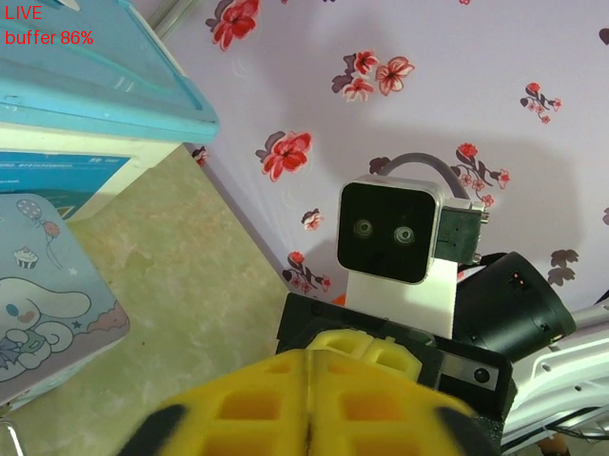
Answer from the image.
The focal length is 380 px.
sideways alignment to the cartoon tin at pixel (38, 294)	0.17 m left
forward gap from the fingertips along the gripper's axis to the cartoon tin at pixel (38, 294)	0.11 m
